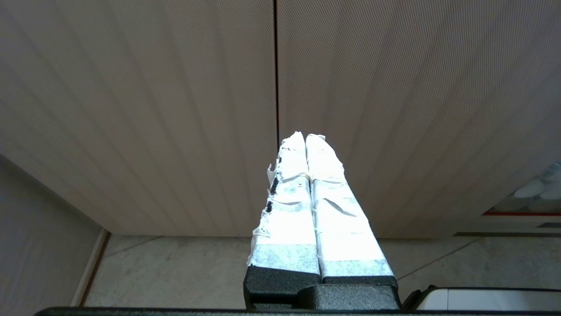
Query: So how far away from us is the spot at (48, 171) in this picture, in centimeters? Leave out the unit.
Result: 47.1
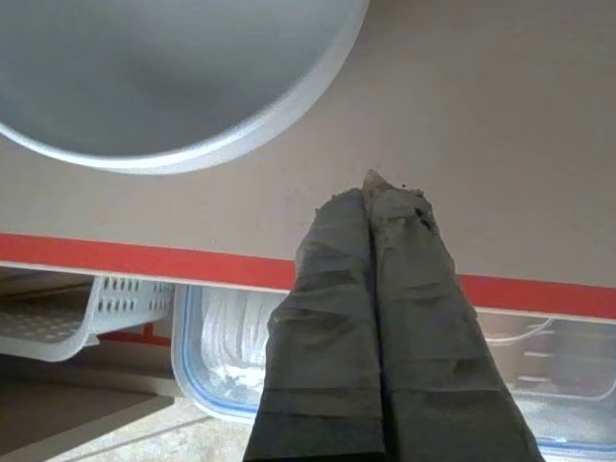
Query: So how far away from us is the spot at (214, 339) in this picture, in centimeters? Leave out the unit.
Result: 40.5
